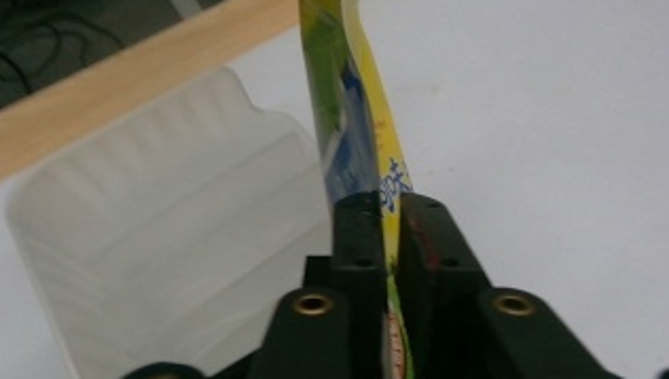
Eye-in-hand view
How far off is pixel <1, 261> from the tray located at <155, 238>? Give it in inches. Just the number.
4.4
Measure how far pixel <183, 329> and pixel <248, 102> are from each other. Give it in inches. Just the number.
5.2
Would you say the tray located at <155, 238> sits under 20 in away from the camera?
yes
